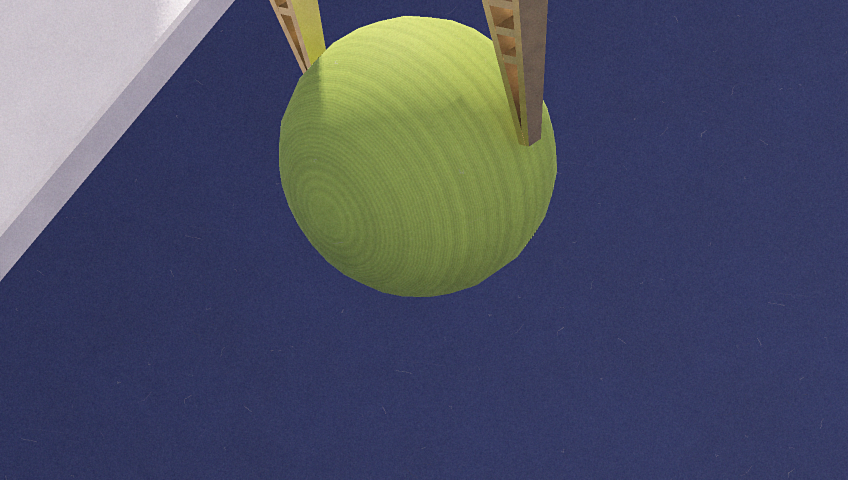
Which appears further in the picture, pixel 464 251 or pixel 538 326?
pixel 538 326

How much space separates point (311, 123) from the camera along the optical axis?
659 mm

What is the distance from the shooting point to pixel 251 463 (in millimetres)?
1575

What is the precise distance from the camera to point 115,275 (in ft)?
5.383

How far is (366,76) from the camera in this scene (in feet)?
2.143

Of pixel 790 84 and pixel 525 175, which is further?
pixel 790 84

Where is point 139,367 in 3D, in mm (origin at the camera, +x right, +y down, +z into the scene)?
(-198, 89, 1610)

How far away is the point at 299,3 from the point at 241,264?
0.952 metres

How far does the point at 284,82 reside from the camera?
1700mm

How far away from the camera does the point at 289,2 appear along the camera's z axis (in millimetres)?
694

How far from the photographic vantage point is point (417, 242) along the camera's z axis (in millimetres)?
653

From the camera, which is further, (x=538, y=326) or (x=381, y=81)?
(x=538, y=326)

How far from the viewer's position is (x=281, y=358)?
5.270 ft

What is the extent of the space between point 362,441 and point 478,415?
0.081 meters

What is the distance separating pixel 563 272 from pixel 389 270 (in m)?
0.964

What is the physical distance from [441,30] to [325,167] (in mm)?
53

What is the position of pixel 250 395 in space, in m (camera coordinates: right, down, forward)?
(-0.120, 0.107, 1.596)

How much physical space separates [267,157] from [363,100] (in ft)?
3.378

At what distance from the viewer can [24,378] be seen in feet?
5.285

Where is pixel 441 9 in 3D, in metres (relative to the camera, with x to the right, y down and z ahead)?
(0.013, -0.171, 1.719)

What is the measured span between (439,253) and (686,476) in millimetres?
926
